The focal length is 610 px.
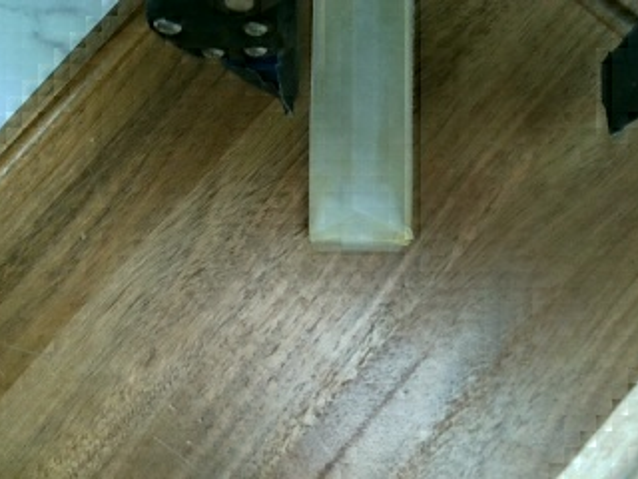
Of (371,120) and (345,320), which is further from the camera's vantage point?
(345,320)

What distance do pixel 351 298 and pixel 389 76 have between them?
3.00 inches

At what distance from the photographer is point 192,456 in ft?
0.699

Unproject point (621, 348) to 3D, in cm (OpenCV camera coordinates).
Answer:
(10.3, 3.7, 21.0)

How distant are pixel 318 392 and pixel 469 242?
7.4 cm

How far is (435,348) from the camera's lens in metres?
0.213

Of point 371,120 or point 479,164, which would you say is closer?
point 371,120

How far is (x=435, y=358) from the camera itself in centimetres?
21.3

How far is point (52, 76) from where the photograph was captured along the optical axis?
226mm

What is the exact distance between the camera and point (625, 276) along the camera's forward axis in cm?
21.2

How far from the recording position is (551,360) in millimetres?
211

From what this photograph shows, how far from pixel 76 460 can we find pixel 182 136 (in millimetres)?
118

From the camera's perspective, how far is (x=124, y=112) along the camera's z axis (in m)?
0.224

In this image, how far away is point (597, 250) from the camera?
0.699ft

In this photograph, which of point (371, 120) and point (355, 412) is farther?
point (355, 412)

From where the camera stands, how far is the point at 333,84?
19.1 centimetres

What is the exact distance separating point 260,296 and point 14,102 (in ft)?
0.406

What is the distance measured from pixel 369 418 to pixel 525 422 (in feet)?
0.173

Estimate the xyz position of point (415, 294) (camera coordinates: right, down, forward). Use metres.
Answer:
(0.034, 0.019, 0.215)

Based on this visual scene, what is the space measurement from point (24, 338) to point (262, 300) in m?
0.084

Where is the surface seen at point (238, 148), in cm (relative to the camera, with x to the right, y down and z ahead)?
(-2.9, -3.3, 22.1)
